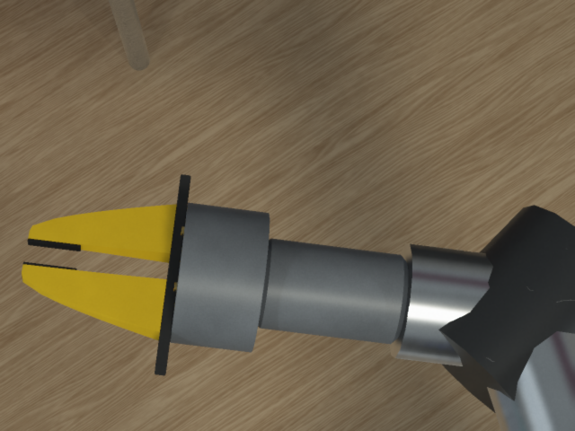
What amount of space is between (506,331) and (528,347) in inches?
0.57

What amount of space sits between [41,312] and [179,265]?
3.286 ft

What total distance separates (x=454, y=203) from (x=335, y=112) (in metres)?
0.191

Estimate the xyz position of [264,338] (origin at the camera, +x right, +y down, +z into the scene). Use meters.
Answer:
(-0.028, 0.151, 1.713)

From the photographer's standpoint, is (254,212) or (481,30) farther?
(481,30)

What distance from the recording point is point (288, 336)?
1.714m

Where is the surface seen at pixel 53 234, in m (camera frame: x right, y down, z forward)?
(-0.127, 0.011, 0.757)

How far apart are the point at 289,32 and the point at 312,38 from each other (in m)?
0.030

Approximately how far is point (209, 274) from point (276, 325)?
0.053 m

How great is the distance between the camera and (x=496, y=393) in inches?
29.25

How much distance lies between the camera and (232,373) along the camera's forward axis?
1703 mm

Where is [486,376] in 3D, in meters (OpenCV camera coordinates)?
(0.105, 0.085, 0.736)

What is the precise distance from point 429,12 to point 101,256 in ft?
1.740

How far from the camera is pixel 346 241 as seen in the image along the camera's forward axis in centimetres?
174.3

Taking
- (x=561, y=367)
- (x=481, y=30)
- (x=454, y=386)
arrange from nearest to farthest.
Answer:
(x=561, y=367) < (x=454, y=386) < (x=481, y=30)

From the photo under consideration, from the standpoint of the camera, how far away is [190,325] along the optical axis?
0.730 m

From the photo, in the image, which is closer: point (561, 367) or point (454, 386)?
point (561, 367)

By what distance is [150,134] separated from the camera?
177.7cm

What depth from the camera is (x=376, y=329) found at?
748 mm

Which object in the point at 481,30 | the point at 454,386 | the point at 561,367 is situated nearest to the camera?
the point at 561,367

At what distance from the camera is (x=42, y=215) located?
175.1 cm

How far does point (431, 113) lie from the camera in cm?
178.3
